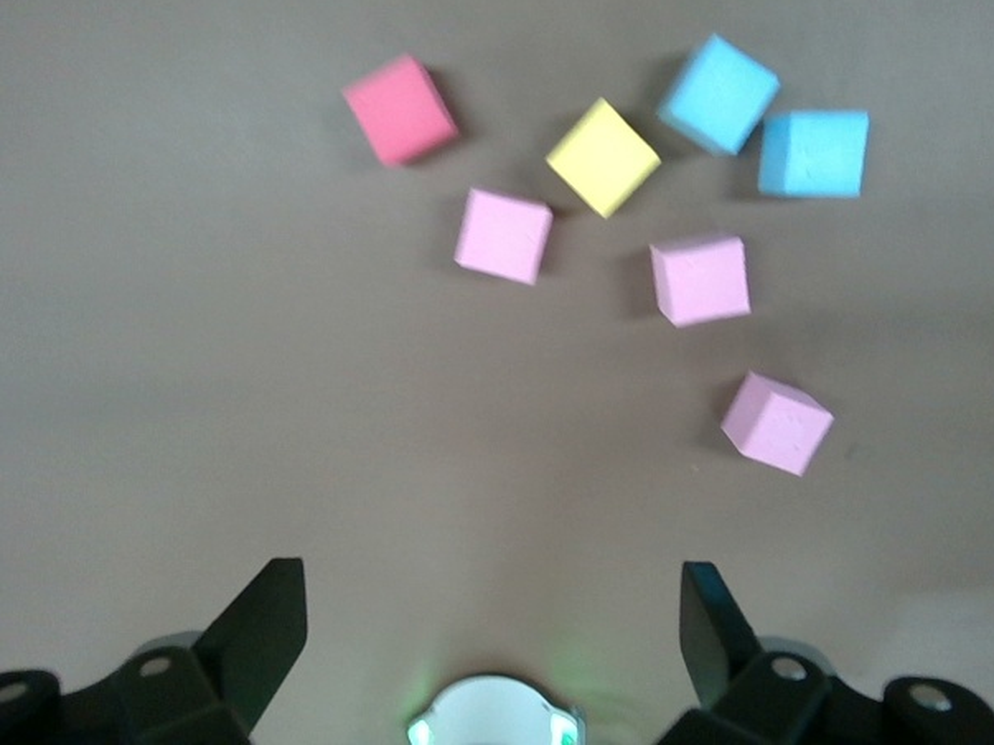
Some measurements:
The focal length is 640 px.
After an up-down flip of the picture, where would the pink block at (398, 106) sit relative to the light blue cube at (722, 89): right or left?

Left

Viewing this photo upside down, on which side of the pink block at (398, 106) does the light blue cube at (722, 89) appear: right or left?

Left

